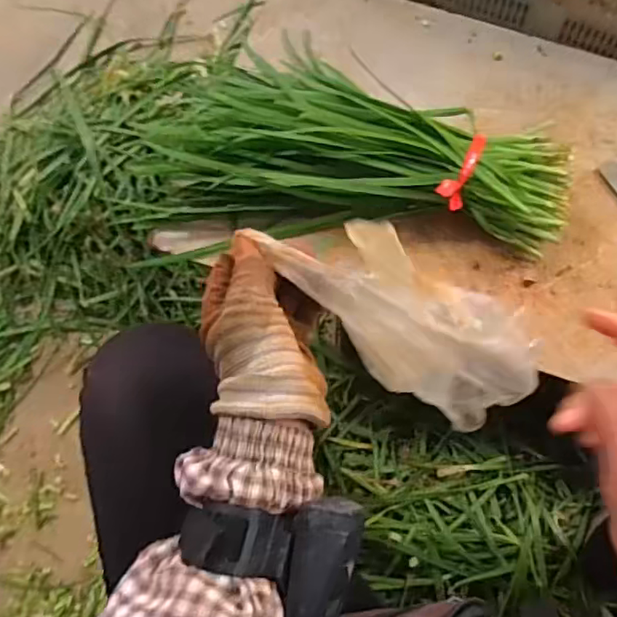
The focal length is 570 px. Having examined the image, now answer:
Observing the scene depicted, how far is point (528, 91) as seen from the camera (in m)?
0.675

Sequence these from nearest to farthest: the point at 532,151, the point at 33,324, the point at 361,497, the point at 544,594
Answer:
the point at 532,151 < the point at 544,594 < the point at 361,497 < the point at 33,324

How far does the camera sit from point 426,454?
2.381 feet

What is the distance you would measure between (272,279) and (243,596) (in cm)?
18.0

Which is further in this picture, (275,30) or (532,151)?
(275,30)

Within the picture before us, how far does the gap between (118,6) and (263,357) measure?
106.9 cm

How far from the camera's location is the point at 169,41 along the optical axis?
1.136 m

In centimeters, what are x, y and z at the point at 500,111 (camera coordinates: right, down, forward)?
(23.3, -23.6, 67.5)

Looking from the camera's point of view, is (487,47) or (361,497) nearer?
(487,47)

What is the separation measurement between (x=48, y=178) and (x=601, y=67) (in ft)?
2.570

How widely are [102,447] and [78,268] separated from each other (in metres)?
0.538

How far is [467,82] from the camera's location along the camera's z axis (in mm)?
690

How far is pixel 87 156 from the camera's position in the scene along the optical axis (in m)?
0.892

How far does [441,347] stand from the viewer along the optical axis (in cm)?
37.0

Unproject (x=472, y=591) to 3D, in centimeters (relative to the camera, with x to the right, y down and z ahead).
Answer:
(19.0, 32.7, 62.9)

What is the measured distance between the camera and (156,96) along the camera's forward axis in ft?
3.077

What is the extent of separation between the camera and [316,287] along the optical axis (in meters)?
0.368

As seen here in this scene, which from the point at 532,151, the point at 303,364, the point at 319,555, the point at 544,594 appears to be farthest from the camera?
the point at 544,594

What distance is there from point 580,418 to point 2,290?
907mm

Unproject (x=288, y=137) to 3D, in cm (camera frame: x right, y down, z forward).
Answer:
(-1.6, -16.6, 57.9)

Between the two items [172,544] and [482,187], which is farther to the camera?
[482,187]

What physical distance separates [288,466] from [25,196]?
750mm

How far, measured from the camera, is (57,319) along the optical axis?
0.936 meters
